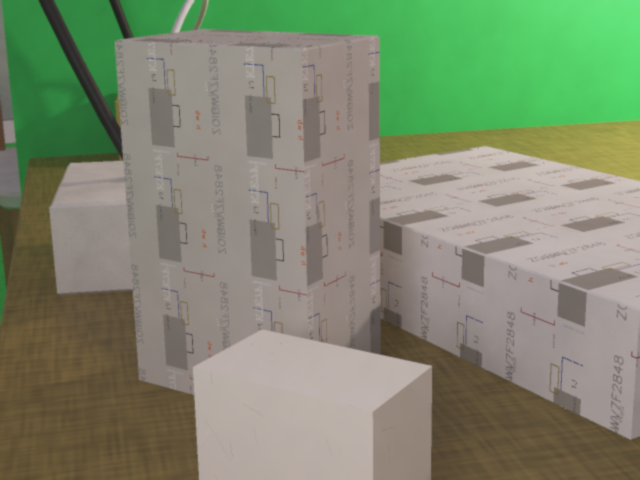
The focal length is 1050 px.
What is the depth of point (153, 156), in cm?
45.6
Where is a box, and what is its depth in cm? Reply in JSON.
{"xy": [250, 191], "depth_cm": 43.2}
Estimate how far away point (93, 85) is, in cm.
65.1
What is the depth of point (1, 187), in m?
1.746
